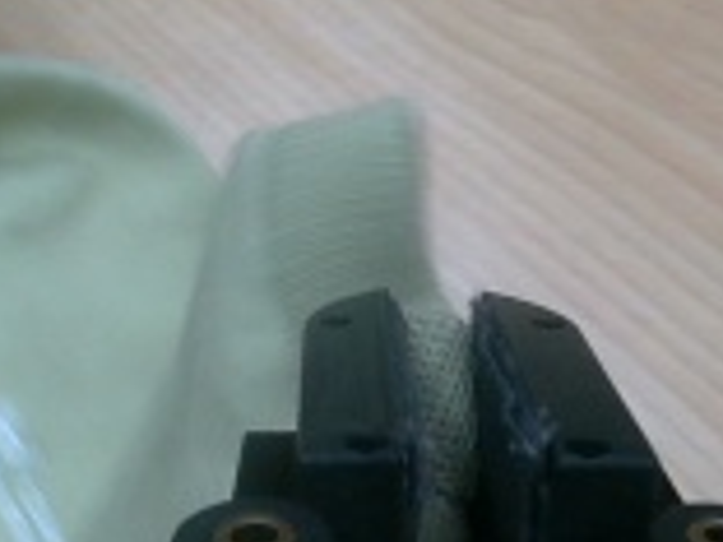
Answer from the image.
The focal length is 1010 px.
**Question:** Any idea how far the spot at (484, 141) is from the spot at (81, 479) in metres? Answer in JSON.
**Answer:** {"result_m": 0.112}

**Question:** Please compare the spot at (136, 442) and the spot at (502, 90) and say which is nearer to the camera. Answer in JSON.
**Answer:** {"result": "spot at (136, 442)"}

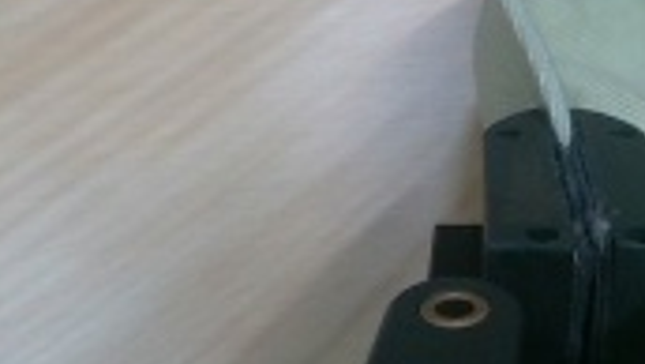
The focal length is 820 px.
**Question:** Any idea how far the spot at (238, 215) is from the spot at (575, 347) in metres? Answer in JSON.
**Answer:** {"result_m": 0.068}

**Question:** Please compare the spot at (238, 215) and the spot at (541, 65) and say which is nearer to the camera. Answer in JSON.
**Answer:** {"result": "spot at (541, 65)"}

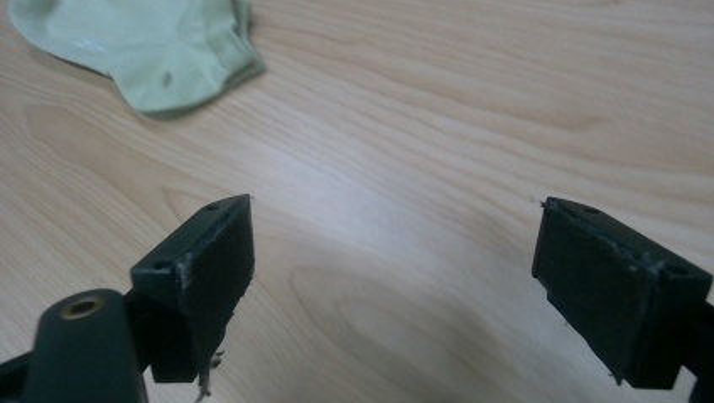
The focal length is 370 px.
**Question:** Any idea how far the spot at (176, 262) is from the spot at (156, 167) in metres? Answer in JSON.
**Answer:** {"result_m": 0.134}

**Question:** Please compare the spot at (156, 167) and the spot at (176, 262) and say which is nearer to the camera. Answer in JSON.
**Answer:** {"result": "spot at (176, 262)"}

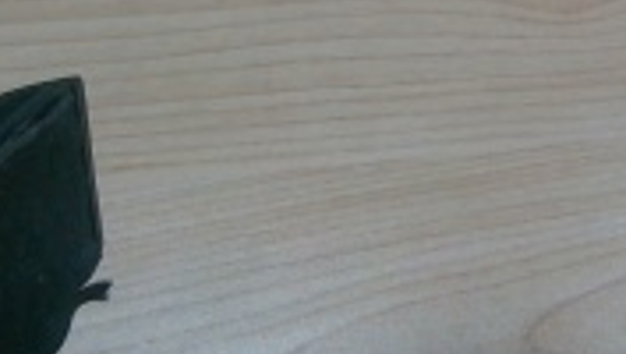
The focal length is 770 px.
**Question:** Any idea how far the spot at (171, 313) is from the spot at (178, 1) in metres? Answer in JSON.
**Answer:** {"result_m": 0.097}

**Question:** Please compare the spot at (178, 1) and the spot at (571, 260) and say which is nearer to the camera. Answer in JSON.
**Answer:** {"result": "spot at (571, 260)"}

